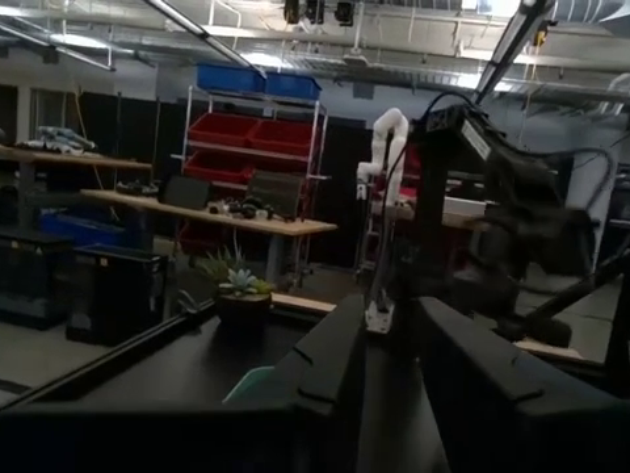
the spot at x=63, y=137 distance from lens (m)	3.83
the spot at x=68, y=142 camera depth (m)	3.83
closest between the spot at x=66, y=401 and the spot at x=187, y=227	spot at x=66, y=401
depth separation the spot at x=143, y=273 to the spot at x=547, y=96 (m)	1.55
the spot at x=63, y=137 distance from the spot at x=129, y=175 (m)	0.62
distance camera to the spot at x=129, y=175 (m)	3.87
